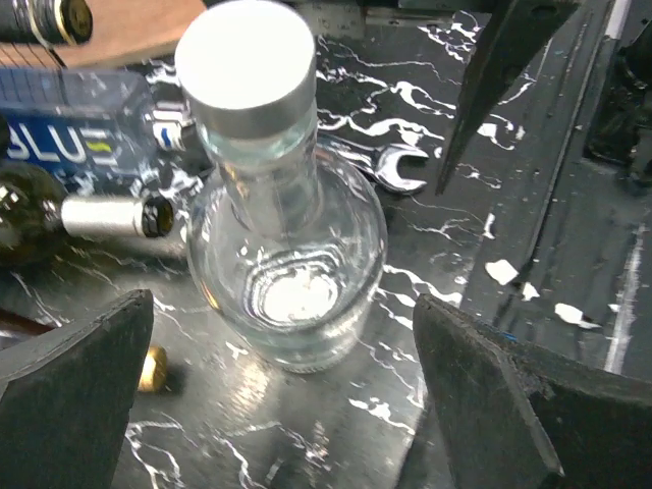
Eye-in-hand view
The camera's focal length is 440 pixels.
What is the distance between the camera and the surface at (237, 343)? Use cm. Digits only. 31.3
What is the distance between the camera and the surface at (48, 408)? Use cm. Digits only. 8.1
What is the distance between the camera and the surface at (386, 454)? Use cm. Digits only. 28.6
What is the distance between the camera and the surface at (8, 181)? Use cm. Digits only. 28.3
What is the distance between the camera and the surface at (112, 123)? Use cm. Digits only. 29.3
What is the distance between the camera and the surface at (32, 191)? Use cm. Digits only. 28.5
is the camera less than 20 centimetres away from the surface at (386, 434)
Yes or no? no
Based on this photo, what's the distance between the surface at (48, 408) and the surface at (237, 343)? Use cm. Digits only. 23.5
